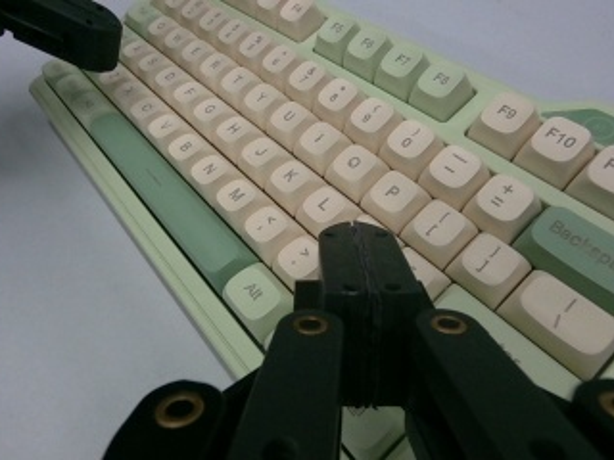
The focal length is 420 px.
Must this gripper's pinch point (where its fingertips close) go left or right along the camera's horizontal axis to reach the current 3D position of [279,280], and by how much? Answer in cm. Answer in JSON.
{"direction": "left", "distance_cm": 2.0}

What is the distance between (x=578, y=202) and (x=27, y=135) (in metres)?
0.285

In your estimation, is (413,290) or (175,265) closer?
(413,290)

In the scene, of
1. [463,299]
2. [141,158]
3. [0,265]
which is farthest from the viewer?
[0,265]

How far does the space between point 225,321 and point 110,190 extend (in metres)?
0.087

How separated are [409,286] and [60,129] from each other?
210mm

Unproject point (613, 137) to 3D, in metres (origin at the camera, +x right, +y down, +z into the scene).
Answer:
(0.100, -0.031, 0.133)

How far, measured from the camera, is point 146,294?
0.175 metres

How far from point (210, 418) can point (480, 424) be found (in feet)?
0.107

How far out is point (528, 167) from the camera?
0.440 ft

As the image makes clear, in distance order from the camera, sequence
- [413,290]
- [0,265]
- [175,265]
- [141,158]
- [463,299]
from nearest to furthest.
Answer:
1. [413,290]
2. [463,299]
3. [175,265]
4. [141,158]
5. [0,265]

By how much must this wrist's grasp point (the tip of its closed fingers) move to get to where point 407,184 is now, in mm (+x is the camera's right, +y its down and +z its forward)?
(22, -22, 27)

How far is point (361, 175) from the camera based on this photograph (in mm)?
146

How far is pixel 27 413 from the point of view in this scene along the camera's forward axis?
0.157 metres

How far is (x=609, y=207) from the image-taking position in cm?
12.0

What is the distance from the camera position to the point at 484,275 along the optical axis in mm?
118

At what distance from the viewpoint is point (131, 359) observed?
0.525 ft

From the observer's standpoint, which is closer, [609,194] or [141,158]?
[609,194]

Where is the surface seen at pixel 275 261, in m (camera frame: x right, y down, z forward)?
(-0.010, 0.010, 0.138)

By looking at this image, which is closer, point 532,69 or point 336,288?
point 336,288

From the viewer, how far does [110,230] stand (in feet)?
0.649

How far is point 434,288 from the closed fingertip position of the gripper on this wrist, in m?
0.029

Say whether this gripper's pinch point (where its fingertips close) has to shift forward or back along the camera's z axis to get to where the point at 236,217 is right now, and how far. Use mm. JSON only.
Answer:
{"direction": "forward", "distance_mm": 38}

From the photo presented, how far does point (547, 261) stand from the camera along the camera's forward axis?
0.379ft

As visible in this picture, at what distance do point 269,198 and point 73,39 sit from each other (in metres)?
0.107

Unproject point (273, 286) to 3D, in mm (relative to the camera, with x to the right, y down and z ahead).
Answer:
(-11, 18, 134)

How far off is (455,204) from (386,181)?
0.024m
